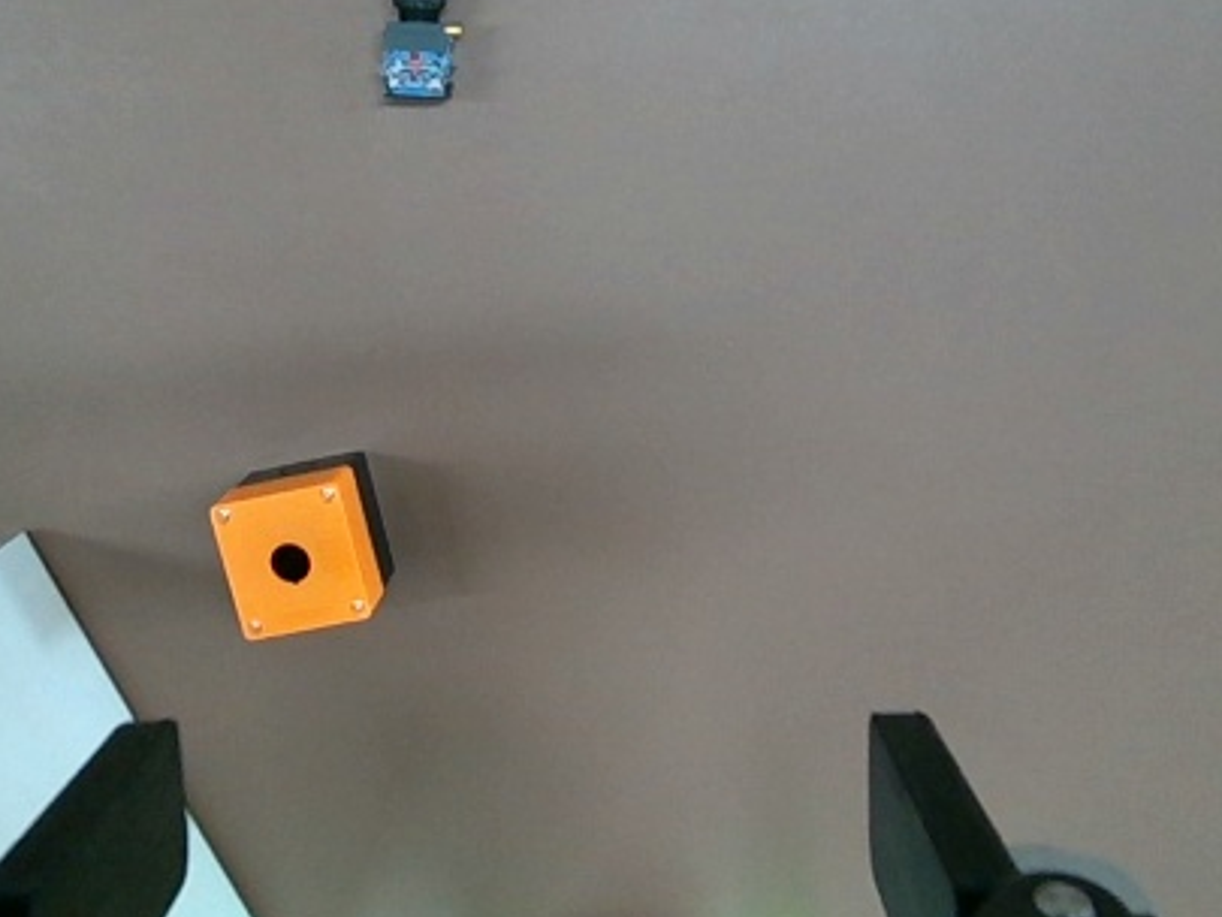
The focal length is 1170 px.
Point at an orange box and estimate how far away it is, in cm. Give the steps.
Position in the image: (300, 532)
Edges: (226, 567), (381, 528)
Size in the image = sqrt((381 - 226)^2 + (567 - 528)^2) = 160 px
Actual size ≈ 8.4 cm
Distance = focal length * actual size / size in the image = 1170 * 8.4 / 160 = 61.4 cm
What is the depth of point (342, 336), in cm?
66.4
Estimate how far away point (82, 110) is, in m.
0.646
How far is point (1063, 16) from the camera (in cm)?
62.1
